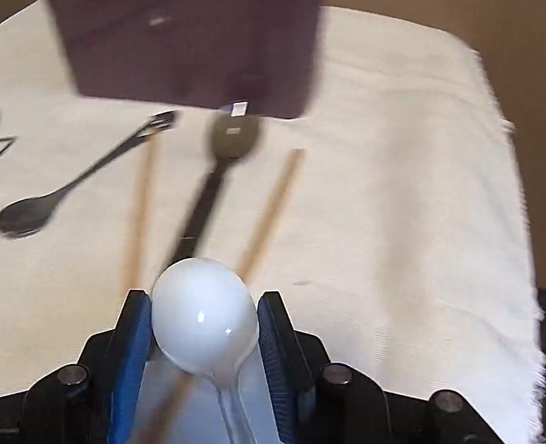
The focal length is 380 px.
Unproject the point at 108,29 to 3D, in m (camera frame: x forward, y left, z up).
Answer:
(0.204, 0.100, 0.122)

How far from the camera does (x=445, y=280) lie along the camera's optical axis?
0.580 ft

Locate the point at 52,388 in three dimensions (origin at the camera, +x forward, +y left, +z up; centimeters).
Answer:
(6.6, 4.4, -3.6)

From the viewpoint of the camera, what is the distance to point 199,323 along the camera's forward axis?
0.12 m

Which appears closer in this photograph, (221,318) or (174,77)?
(221,318)

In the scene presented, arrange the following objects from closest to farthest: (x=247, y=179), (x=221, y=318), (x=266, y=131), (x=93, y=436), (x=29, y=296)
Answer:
(x=93, y=436), (x=221, y=318), (x=29, y=296), (x=247, y=179), (x=266, y=131)

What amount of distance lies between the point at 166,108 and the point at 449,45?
29.2cm

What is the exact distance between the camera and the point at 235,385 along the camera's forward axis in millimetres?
123

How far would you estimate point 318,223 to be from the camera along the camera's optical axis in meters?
0.20

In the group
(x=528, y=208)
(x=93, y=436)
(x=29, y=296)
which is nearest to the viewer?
(x=93, y=436)

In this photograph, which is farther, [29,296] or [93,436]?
[29,296]

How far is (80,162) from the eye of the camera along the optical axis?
0.700ft

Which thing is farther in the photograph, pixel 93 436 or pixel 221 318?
pixel 221 318

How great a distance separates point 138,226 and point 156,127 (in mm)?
81

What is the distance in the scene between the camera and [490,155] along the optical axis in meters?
0.24

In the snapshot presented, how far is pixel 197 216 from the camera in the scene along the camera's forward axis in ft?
0.64

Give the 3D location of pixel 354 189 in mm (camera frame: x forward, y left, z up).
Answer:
(215, -47, 18)

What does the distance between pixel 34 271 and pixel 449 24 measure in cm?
45.6

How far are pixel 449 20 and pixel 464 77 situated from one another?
123mm

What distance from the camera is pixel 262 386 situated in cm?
14.6

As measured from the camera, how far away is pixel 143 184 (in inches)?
8.11

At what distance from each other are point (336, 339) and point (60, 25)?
251 mm

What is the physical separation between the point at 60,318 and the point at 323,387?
0.13 m
